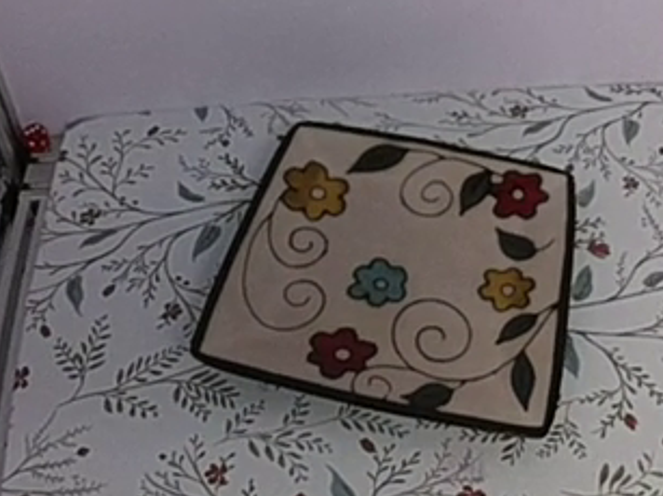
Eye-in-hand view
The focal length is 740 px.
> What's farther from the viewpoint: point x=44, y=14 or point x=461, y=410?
It would be point x=44, y=14.
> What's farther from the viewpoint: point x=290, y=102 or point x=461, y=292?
It would be point x=290, y=102.
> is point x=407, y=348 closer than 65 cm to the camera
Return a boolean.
True
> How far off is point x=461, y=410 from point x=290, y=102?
29.7 cm
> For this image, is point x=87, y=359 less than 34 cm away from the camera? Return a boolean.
False
